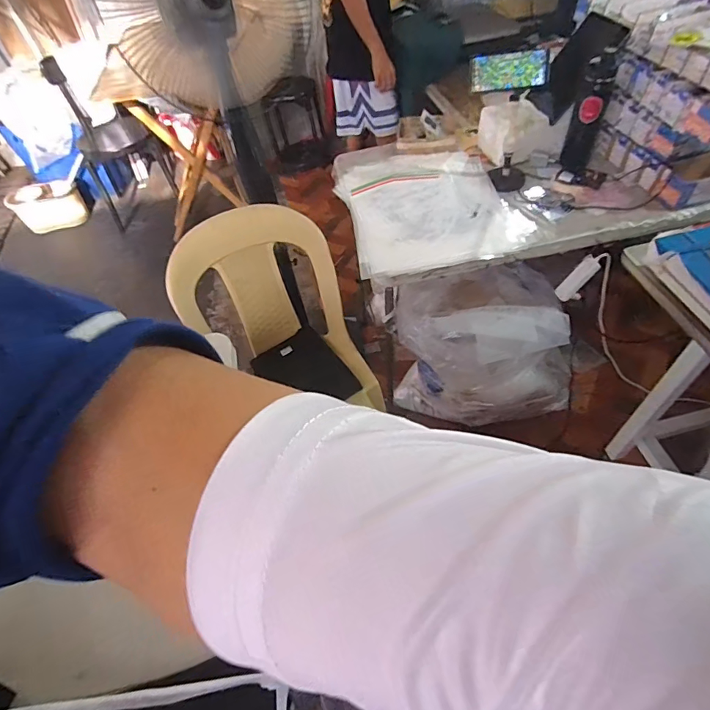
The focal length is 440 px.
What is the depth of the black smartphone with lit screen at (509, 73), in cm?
100.0
